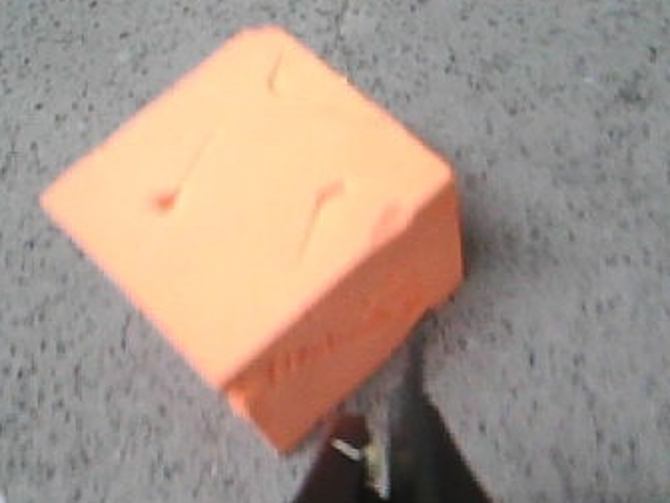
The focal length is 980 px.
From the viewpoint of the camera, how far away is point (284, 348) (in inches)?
7.46

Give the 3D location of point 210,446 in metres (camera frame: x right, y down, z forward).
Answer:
(-0.030, 0.046, 0.238)

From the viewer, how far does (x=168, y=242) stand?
0.19m

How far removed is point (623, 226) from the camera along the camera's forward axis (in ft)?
0.81

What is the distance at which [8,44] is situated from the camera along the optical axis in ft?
0.98

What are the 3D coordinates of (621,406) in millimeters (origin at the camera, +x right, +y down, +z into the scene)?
(66, 36, 227)

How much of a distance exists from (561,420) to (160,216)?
103 mm

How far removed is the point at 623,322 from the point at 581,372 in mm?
16

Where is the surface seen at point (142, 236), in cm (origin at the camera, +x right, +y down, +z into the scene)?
(-3.8, -0.3, 19.5)

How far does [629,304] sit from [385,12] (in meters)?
0.11

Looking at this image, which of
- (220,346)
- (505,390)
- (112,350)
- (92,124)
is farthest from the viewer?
(92,124)

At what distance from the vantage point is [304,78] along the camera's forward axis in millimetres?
206

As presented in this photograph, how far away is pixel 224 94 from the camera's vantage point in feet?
0.68

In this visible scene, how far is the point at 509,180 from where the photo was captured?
0.838 ft

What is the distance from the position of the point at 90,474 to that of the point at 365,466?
0.516 feet

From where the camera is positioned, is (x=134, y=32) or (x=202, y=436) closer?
(x=202, y=436)

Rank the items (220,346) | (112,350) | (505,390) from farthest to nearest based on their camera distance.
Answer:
(112,350), (505,390), (220,346)

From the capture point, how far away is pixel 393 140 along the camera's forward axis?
0.20m

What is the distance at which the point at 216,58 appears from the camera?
211 mm

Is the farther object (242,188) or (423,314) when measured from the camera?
(423,314)

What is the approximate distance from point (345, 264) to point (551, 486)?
0.254 feet

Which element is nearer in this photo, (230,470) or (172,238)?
(172,238)

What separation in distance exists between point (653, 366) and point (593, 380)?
14 mm
